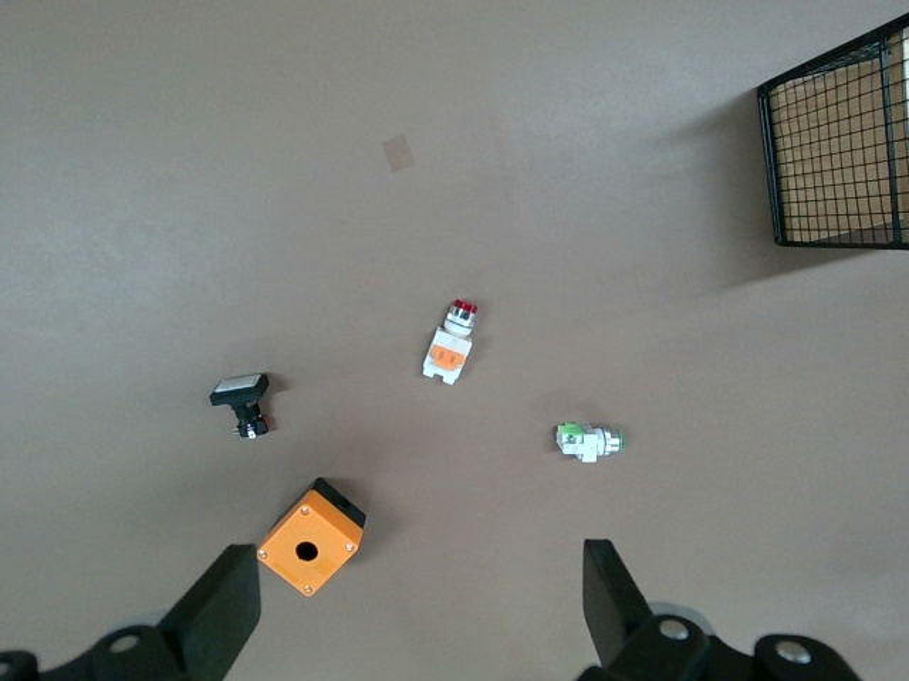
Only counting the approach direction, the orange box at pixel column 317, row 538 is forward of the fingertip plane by 36 centimeters.
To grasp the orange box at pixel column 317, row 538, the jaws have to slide left.
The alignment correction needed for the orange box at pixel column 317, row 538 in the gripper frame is 13 centimeters left and 16 centimeters down.
